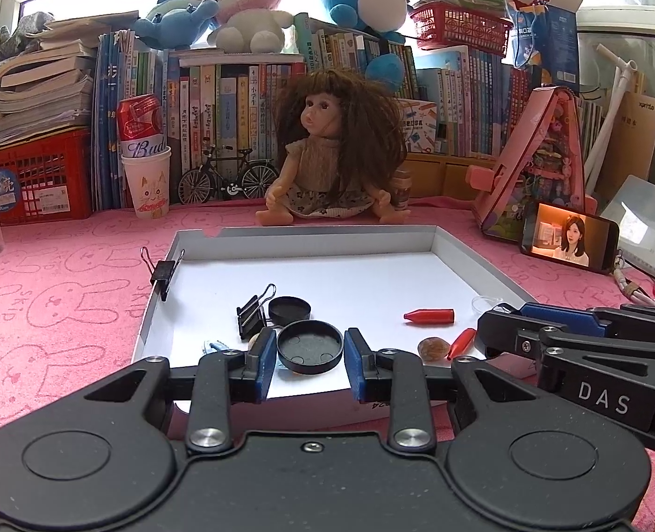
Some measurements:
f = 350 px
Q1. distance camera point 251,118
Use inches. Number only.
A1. 21.0

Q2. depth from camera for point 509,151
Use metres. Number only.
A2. 0.477

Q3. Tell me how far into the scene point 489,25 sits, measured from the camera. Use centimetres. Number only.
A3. 54.2

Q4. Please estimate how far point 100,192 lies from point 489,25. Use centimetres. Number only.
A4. 81.3

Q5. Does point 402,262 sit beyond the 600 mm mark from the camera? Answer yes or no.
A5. No

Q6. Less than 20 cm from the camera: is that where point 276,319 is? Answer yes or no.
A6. No

